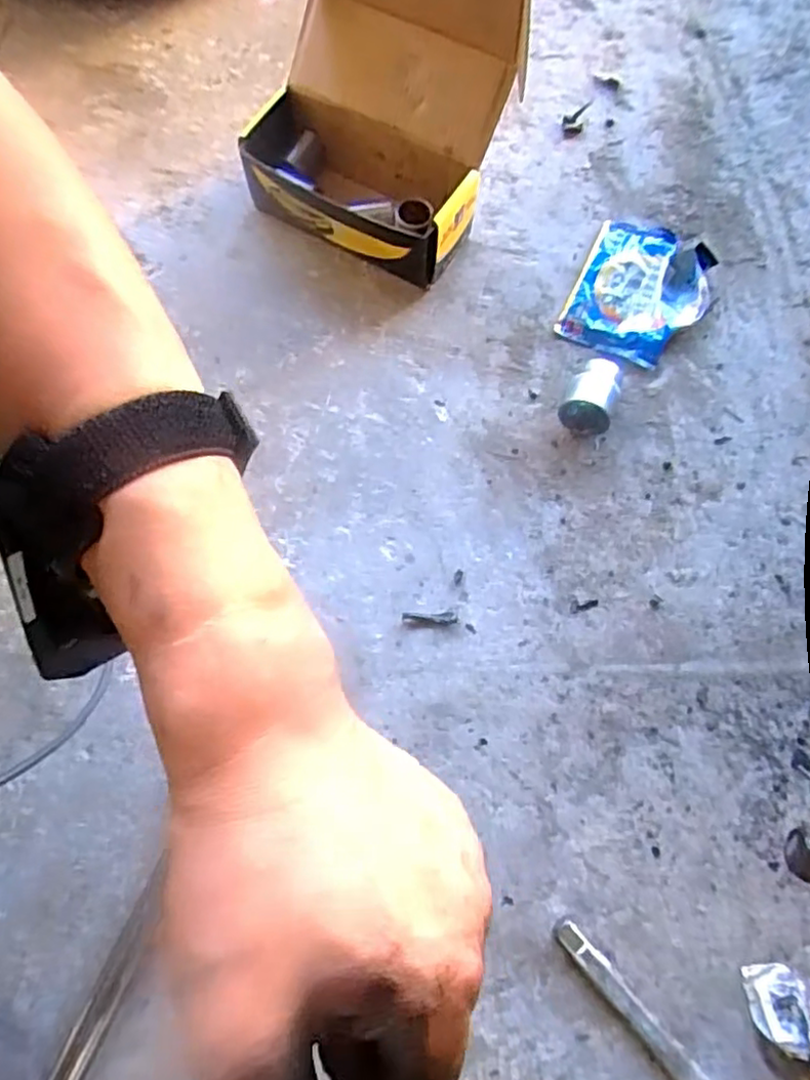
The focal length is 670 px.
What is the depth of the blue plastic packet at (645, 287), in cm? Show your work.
Endpoints: (669, 229), (608, 358)
Physical span ≈ 11.5 cm
Span in pixels = √((669 − 608)² + (358 − 229)²) = 143 px
Depth = focal length × physical span / span in pixels = 670 × 11.5 / 143 = 53.9 cm
